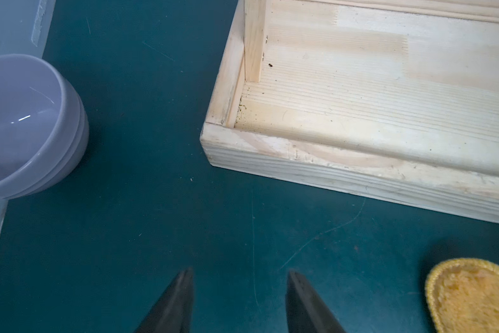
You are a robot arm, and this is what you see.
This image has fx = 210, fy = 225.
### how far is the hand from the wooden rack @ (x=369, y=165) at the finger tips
~11.7 cm.

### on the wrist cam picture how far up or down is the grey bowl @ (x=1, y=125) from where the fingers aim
2.7 cm up.

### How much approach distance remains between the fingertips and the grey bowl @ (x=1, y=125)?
~13.7 cm.

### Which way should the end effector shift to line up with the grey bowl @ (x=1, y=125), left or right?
Left.

